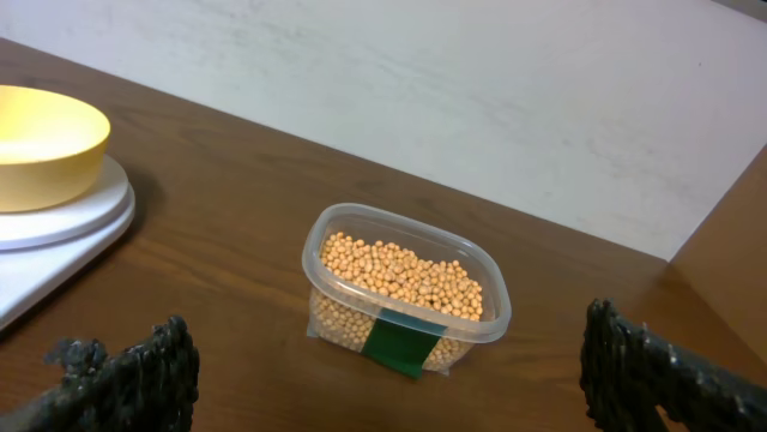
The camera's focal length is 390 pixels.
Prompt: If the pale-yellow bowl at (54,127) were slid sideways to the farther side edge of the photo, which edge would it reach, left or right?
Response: right

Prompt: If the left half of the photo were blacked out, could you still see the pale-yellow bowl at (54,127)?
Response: no

